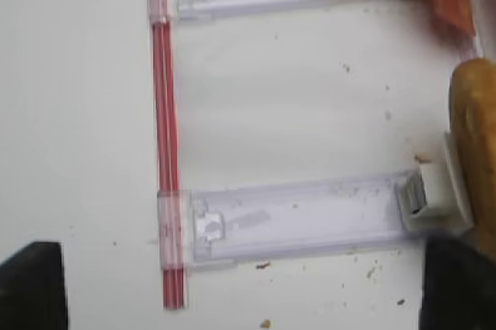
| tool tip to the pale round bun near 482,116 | 5.8 in |
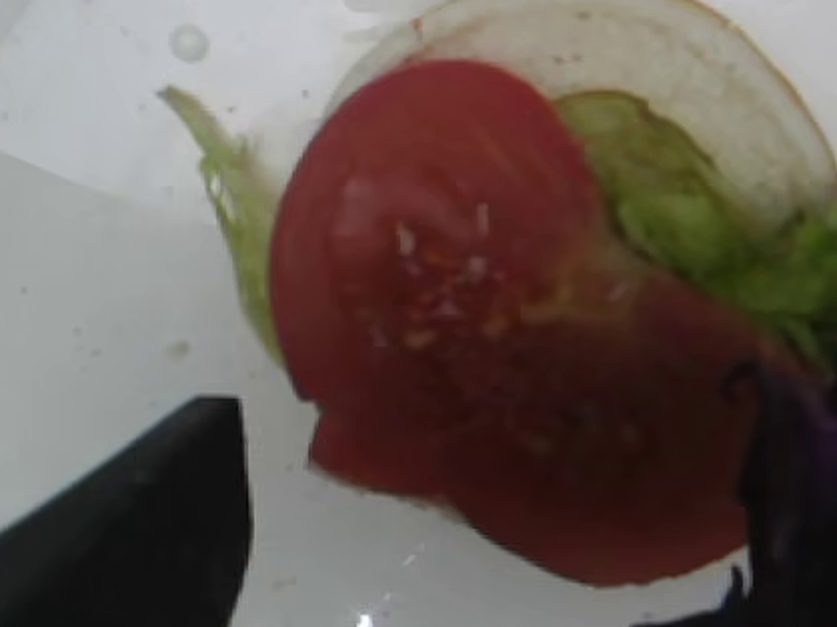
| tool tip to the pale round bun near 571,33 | 2.5 in |
